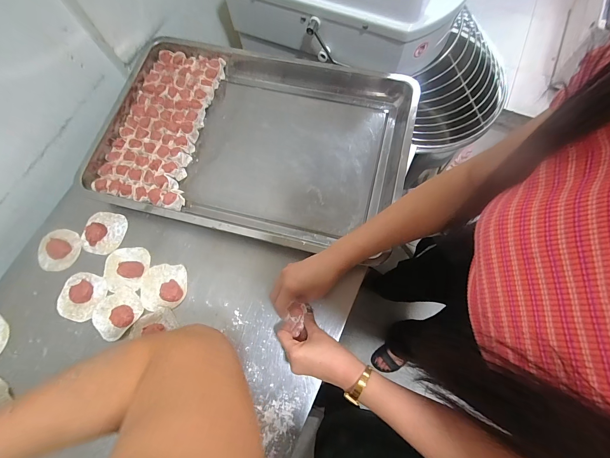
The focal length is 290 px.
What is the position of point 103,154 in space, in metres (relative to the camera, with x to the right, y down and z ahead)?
(-0.401, -0.148, 0.567)

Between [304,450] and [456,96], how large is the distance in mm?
1298

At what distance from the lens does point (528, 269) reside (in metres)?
0.206

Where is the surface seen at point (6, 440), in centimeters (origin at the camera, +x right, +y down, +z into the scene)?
(-22.4, 15.9, 21.4)

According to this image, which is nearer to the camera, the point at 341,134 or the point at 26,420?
the point at 26,420

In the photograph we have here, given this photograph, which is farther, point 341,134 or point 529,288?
point 341,134

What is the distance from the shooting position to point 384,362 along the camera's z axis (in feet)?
3.685

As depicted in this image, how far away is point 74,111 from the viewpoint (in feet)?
1.954

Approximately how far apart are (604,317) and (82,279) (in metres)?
0.671

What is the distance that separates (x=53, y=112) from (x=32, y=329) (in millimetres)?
414

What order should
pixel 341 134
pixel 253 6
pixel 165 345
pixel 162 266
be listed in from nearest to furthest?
pixel 165 345
pixel 162 266
pixel 341 134
pixel 253 6

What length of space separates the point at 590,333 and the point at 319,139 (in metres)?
0.506

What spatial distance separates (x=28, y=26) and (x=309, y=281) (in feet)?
2.087

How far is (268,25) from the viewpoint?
68.8cm

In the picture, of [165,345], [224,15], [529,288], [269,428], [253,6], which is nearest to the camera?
[529,288]

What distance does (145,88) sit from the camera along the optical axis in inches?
23.58

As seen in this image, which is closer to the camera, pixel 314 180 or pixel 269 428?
pixel 269 428

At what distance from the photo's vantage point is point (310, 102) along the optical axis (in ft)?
2.012

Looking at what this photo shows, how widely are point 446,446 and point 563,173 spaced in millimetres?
287

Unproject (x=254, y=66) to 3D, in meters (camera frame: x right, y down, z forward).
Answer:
(-0.109, -0.350, 0.616)

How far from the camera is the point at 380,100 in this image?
591mm

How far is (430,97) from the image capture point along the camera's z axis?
2.254ft

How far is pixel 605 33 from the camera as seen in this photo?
1.048 m
